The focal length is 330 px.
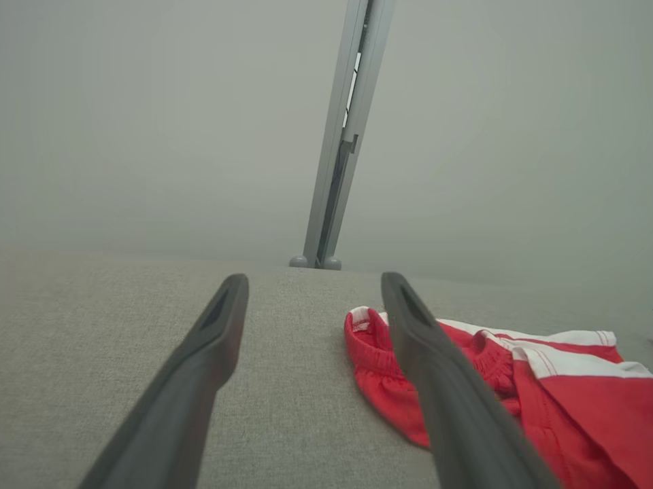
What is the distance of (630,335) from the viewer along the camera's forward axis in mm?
409

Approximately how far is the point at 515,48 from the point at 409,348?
2.281ft

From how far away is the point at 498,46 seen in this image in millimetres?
579

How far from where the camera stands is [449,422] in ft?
0.197

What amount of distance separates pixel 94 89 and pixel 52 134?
4.27 inches

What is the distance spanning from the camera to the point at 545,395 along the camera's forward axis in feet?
0.713

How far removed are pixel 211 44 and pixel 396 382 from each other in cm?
54.8

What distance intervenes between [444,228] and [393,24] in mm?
397

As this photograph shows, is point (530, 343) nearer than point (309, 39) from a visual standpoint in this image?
Yes

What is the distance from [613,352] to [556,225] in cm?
50.3

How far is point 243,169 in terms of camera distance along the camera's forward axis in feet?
1.999

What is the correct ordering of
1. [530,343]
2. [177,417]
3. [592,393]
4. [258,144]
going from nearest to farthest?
[177,417] < [592,393] < [530,343] < [258,144]

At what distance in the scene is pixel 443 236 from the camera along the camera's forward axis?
73.4cm

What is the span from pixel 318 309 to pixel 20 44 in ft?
1.965

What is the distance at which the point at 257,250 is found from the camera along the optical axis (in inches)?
27.01

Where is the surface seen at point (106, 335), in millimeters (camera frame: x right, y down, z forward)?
(-169, 70, 248)

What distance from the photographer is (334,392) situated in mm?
235

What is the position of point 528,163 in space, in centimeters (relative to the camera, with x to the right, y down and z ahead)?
(40.9, -16.4, 67.7)

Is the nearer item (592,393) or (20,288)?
(592,393)

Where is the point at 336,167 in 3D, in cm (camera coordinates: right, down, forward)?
(2.0, -14.9, 64.9)

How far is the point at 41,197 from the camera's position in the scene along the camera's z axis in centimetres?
57.7

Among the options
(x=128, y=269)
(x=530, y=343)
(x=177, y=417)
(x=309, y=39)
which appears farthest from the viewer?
(x=309, y=39)

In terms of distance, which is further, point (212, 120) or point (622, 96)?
point (622, 96)
